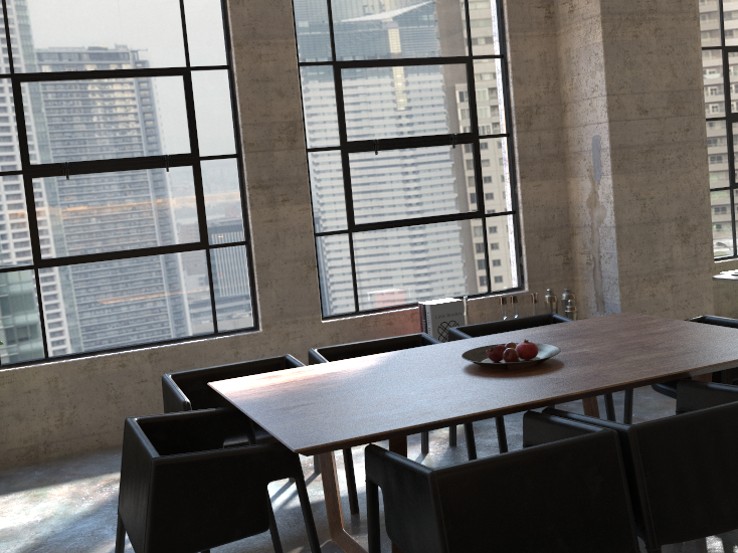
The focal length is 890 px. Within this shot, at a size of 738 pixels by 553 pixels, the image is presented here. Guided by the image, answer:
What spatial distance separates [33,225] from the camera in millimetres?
5805

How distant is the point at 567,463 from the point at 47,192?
421 cm

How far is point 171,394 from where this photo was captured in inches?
170

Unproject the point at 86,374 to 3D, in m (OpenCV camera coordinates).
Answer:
(-1.89, 0.66, 5.94)

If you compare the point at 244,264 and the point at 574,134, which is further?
the point at 574,134

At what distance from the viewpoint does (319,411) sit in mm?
3444

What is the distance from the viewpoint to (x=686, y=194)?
7.09m

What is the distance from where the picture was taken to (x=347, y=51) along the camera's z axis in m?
6.59

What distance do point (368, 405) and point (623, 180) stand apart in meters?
4.09

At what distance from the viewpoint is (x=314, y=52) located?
6.49 meters

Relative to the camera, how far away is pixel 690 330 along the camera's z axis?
4.39m

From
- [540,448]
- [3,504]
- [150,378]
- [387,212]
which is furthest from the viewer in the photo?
[387,212]

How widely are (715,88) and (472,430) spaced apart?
4.88 metres

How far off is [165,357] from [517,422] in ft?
7.92

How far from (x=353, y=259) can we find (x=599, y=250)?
197cm

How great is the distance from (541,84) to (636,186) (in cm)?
112

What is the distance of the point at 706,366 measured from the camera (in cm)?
364

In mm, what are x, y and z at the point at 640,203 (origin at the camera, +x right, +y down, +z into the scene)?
(2100, -565, 6929)

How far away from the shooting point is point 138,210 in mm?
6074

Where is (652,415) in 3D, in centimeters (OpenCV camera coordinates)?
(177, 87, 565)

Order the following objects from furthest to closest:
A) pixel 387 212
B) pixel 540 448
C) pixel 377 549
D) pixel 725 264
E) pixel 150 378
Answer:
pixel 725 264
pixel 387 212
pixel 150 378
pixel 377 549
pixel 540 448

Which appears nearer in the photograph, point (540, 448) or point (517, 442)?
point (540, 448)

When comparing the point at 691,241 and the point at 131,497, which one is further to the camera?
the point at 691,241
